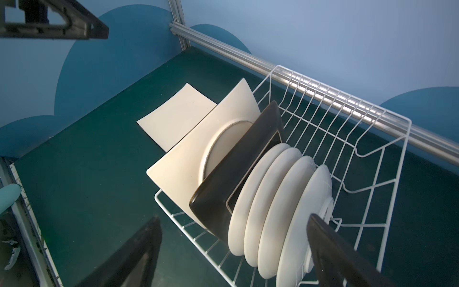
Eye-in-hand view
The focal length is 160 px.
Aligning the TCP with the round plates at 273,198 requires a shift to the right.
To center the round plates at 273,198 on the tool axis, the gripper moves 2.4 inches to the right and 3.4 inches down.
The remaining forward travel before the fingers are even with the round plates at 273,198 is 3.7 inches.
